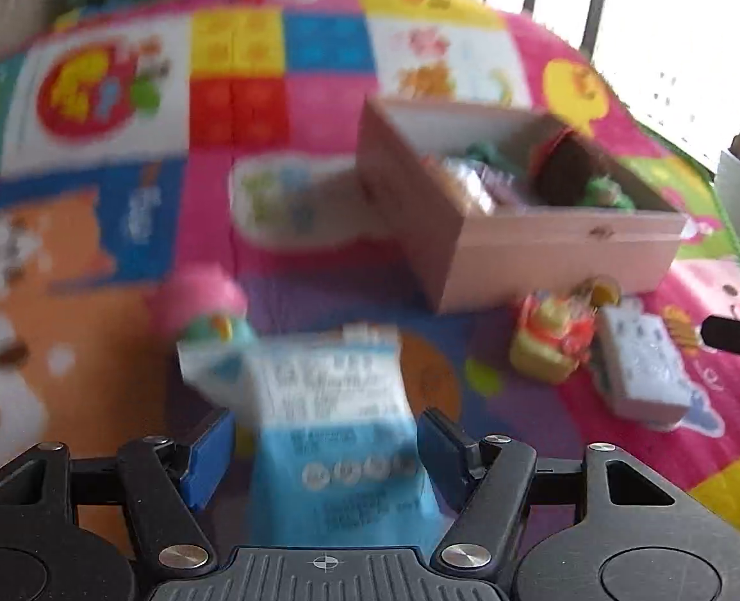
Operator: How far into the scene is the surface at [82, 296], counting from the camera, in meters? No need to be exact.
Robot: approx. 0.25 meters
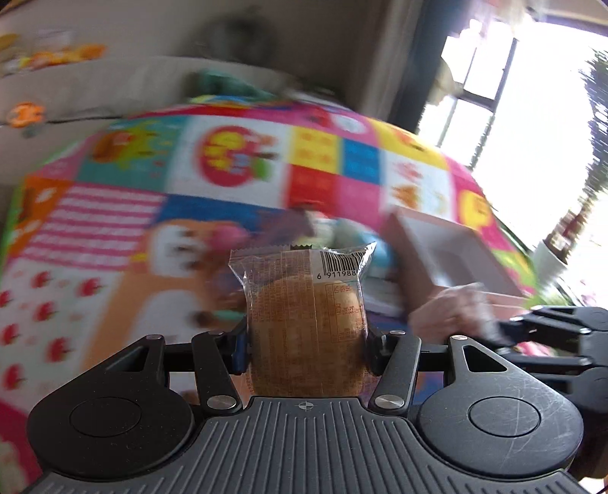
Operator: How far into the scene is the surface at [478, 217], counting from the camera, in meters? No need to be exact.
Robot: approx. 0.62 meters
